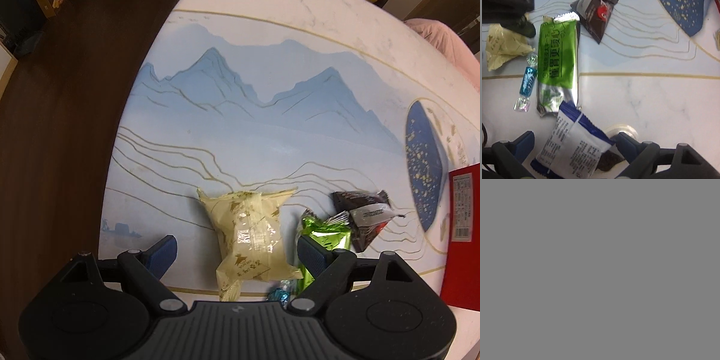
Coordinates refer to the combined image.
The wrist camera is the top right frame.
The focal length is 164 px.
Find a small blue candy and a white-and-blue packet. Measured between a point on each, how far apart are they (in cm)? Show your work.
Small blue candy: pixel (528, 80), depth ~ 18.3 cm
White-and-blue packet: pixel (577, 148), depth ~ 14.5 cm
Difference in the image plane ~ 8.7 cm
Depth difference = 18.3 - 14.5 = 3.8 cm
Total distance = sqrt(difference in the image plane**2 + depth difference**2) = sqrt(8.7**2 + 3.8**2) = 9.5 cm
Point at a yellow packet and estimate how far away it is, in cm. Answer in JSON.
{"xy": [503, 50], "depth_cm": 16.5}
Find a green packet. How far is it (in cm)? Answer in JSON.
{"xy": [560, 56], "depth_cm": 17.0}
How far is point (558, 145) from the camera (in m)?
0.15
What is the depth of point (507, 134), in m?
0.19
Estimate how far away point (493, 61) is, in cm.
17.3
